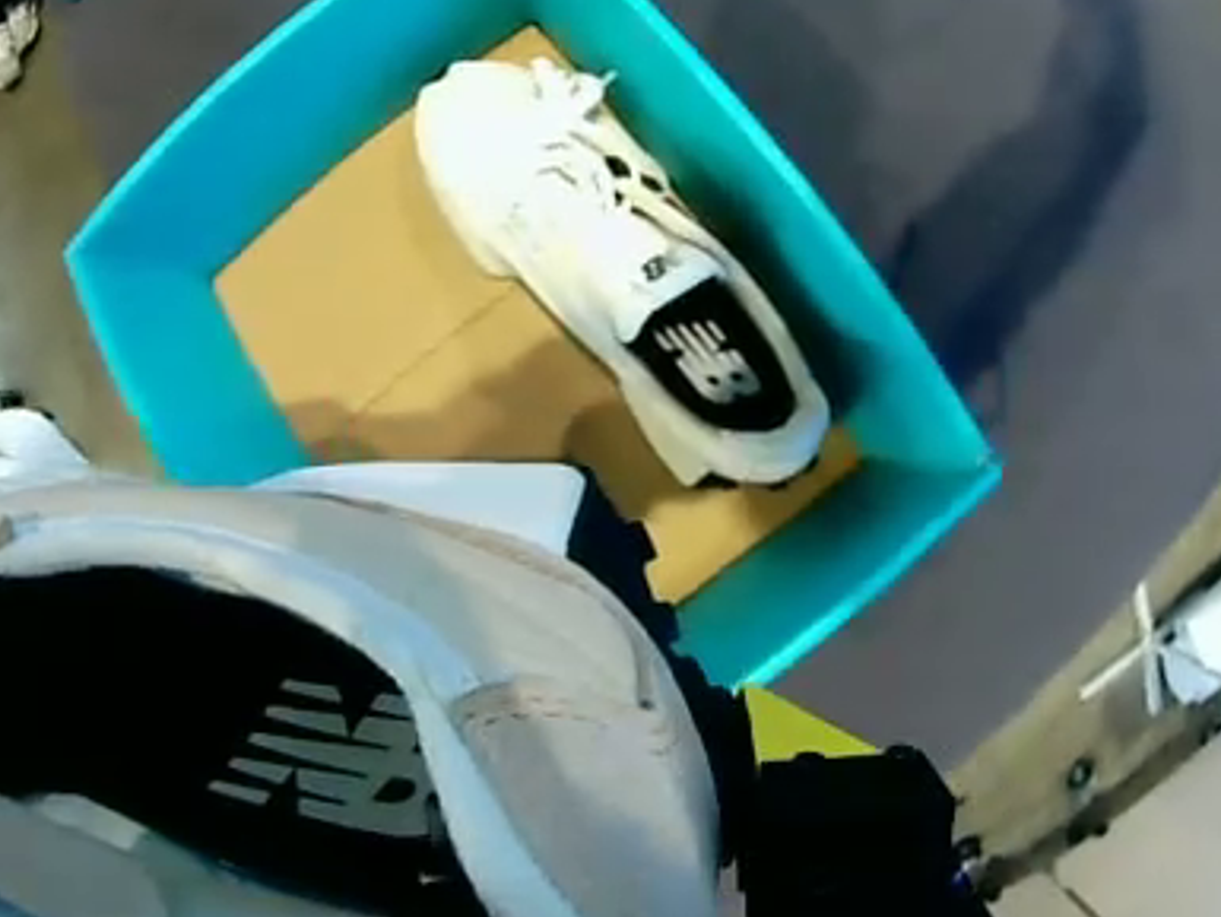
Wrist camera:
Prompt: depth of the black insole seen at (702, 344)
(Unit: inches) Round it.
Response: about 14 inches

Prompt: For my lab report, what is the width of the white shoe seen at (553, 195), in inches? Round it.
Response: about 3 inches

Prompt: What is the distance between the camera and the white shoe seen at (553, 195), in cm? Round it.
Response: about 29 centimetres

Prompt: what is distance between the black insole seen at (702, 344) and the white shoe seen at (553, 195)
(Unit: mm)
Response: about 111 millimetres

